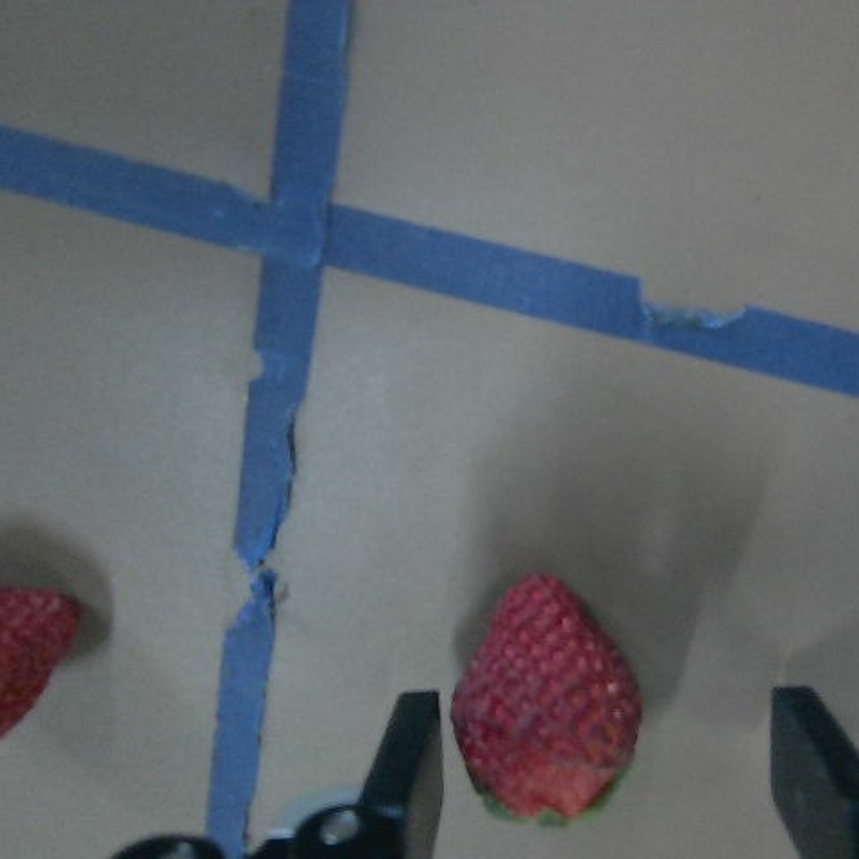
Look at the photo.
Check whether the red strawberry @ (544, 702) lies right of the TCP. No.
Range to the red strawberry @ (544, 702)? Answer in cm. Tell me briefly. The red strawberry @ (544, 702) sits about 12.8 cm away.
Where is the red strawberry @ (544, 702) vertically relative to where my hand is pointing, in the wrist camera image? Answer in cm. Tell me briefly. The red strawberry @ (544, 702) is 1.9 cm up.
